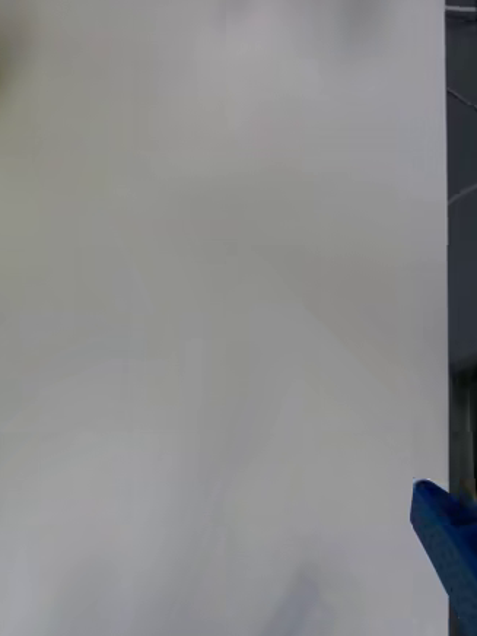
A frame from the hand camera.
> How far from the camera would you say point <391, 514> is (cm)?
39.8 cm
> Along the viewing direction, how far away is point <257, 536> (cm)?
37.8 cm
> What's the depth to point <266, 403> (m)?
0.422 m
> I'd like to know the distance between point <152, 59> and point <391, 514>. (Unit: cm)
46.4 cm
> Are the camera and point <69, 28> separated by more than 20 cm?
yes
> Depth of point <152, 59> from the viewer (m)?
0.565 m
